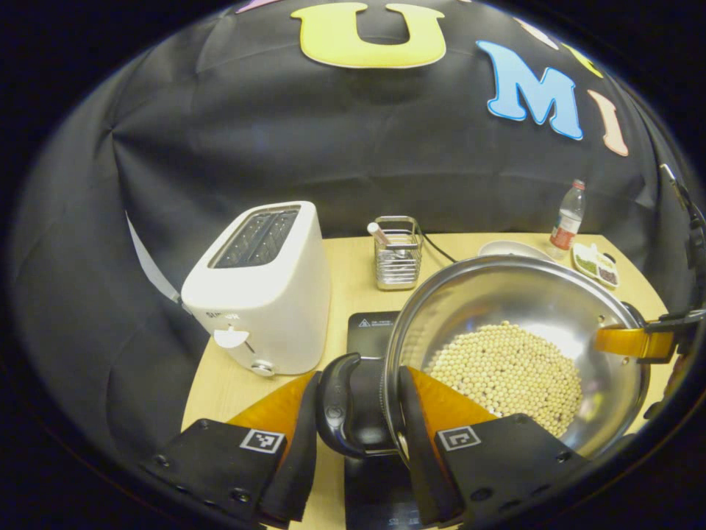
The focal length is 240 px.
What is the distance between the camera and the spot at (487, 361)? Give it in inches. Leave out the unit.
7.6
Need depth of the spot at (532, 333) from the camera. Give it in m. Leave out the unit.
0.211
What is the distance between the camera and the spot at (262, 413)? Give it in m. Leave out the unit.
0.085
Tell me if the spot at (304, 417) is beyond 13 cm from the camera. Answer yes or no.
no
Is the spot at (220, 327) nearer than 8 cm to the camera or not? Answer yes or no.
no
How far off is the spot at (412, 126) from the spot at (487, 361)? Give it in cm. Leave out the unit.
48.9
